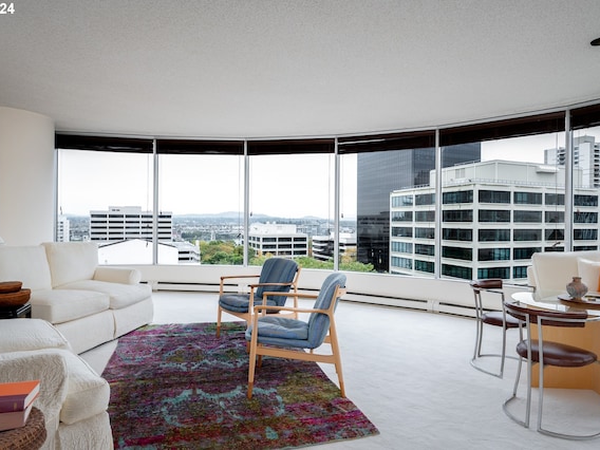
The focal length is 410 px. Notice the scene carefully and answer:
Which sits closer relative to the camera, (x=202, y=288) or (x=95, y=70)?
(x=95, y=70)

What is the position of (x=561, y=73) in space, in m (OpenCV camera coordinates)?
(2.61, -1.51, 4.04)

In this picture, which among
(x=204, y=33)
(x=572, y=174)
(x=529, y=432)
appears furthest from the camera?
(x=572, y=174)

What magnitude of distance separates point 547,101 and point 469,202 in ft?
5.17

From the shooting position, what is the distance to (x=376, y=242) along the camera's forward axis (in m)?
6.68

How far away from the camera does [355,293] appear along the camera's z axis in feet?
21.7

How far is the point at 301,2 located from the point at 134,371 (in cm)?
320

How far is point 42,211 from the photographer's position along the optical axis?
606cm

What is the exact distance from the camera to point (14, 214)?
5718 millimetres

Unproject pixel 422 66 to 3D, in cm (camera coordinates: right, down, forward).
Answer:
(117, -152, 390)

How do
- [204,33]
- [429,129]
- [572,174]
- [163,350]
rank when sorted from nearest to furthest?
1. [204,33]
2. [163,350]
3. [572,174]
4. [429,129]

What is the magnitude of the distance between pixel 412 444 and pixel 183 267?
18.3ft

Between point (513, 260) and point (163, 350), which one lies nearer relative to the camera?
point (163, 350)

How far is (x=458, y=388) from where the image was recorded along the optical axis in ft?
10.6

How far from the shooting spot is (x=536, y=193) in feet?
17.8

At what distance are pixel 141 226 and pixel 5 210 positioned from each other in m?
2.07

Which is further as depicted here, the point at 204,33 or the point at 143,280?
the point at 143,280

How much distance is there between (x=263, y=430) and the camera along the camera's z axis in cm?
252

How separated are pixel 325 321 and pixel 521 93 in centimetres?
359

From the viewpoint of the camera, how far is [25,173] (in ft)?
19.2

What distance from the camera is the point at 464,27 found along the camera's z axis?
10.3 feet

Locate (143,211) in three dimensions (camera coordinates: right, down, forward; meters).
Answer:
(-2.80, -0.24, 7.33)

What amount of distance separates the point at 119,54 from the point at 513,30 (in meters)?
3.37
